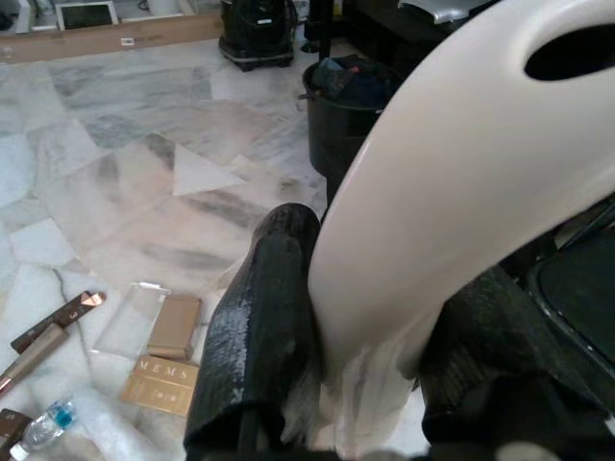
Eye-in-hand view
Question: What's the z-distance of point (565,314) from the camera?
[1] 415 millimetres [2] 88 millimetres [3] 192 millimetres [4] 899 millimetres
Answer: [1] 415 millimetres

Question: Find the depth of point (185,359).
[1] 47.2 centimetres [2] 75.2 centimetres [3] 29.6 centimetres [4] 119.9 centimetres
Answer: [2] 75.2 centimetres

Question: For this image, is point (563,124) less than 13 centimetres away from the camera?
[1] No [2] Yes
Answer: [2] Yes

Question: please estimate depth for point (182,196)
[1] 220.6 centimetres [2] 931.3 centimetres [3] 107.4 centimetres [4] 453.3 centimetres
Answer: [3] 107.4 centimetres

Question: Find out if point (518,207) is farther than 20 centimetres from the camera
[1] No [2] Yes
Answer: [1] No

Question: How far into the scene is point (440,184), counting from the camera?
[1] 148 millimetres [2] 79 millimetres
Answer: [2] 79 millimetres

